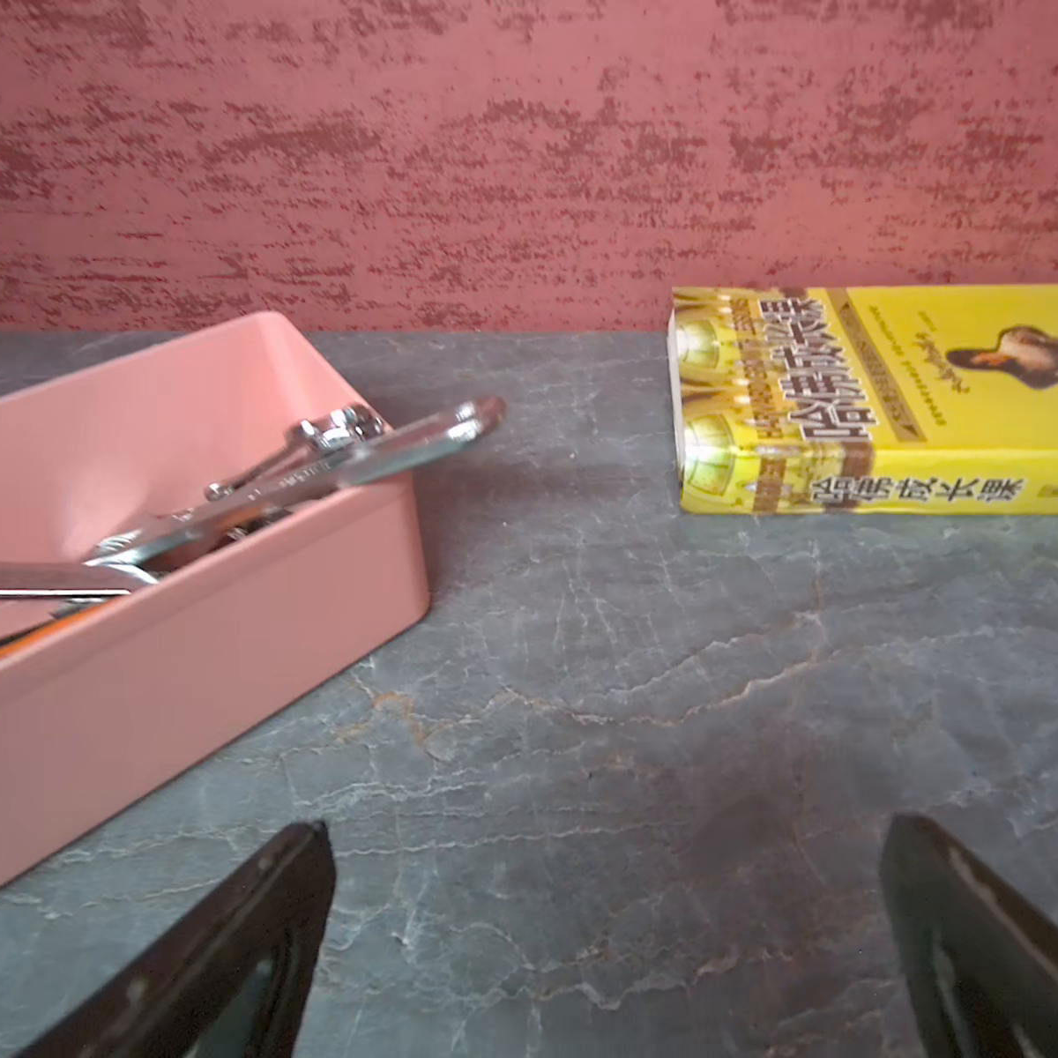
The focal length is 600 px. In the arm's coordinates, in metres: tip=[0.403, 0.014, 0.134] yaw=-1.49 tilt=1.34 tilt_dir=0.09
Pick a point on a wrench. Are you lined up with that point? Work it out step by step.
Wrench: at (402, 448)
Going straight down, the gripper lands at: (618, 1042)
Gap right in the picture ≈ -0.065 m
Gap up in the picture ≈ 0.121 m
Picture right, in the arm's axes = (cos(yaw), sin(yaw)) = (cos(-1.49), sin(-1.49)) = (0.081, -0.997)
Picture up, in the arm's axes = (-sin(yaw), cos(yaw)) = (0.997, 0.081)
Move = gap right × picture right + gap up × picture up = -0.065 × (0.081, -0.997) + 0.121 × (0.997, 0.081) = (0.115, 0.075) m
Goal = tip + move = (0.403, 0.014) + (0.115, 0.075) = (0.518, 0.089) m
Distance to move = √(0.115² + 0.075²) = 0.137 m
Lined up (within 0.02 m)? 0.137 ≥ 0.02, so no
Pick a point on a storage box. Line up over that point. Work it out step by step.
Storage box: at (129, 676)
Going straight down, the gripper lands at: (618, 1042)
Gap right in the picture ≈ -0.151 m
Gap up in the picture ≈ 0.071 m
Picture right, in the arm's axes = (cos(yaw), sin(yaw)) = (cos(-1.49), sin(-1.49)) = (0.081, -0.997)
Picture up, in the arm's axes = (-sin(yaw), cos(yaw)) = (0.997, 0.081)
Move = gap right × picture right + gap up × picture up = -0.151 × (0.081, -0.997) + 0.071 × (0.997, 0.081) = (0.059, 0.156) m
Goal = tip + move = (0.403, 0.014) + (0.059, 0.156) = (0.462, 0.170) m
Distance to move = √(0.059² + 0.156²) = 0.167 m
Lined up to begin with (within 0.02 m)? 0.167 ≥ 0.02, so no
